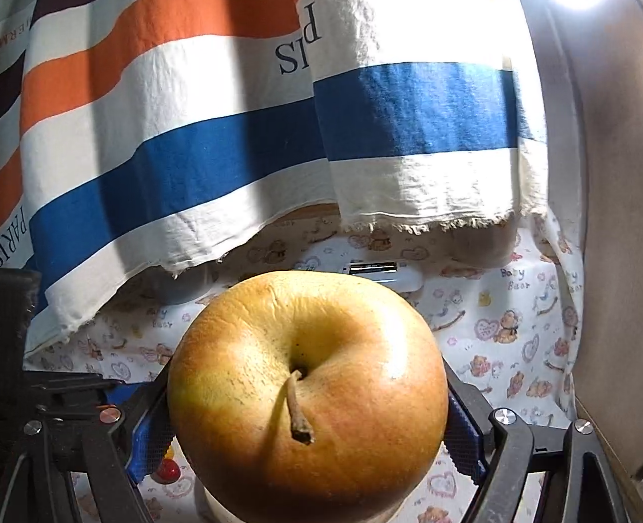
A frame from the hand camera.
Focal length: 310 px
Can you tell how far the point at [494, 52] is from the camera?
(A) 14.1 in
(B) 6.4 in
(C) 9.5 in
B

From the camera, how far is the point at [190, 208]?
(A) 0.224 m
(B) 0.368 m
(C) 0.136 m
A

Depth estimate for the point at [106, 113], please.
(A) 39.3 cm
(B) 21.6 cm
B

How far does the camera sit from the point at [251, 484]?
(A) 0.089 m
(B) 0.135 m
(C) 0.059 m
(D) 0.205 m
C

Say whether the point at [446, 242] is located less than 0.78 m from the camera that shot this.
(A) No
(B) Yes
B

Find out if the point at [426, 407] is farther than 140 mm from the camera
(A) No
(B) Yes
A

